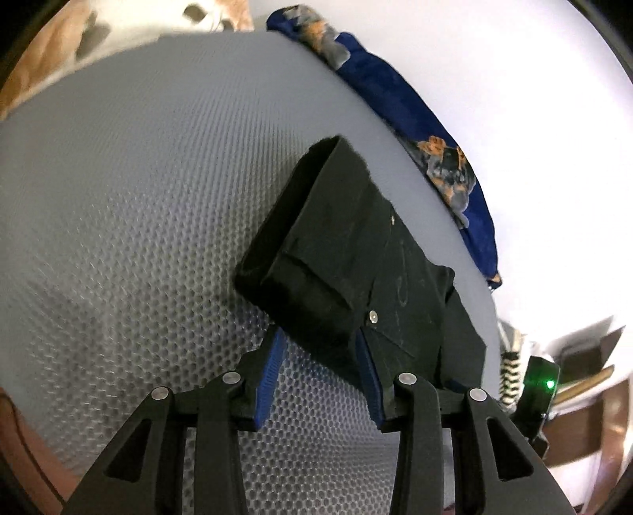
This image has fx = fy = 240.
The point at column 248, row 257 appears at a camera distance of 5.7in.
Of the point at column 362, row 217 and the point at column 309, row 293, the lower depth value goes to the point at column 309, row 293.
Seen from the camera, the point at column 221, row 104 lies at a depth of 6.9in.
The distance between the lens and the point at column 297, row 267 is 4.9in.
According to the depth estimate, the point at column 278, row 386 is 5.2in from the camera.
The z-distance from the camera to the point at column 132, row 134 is 4.4in.
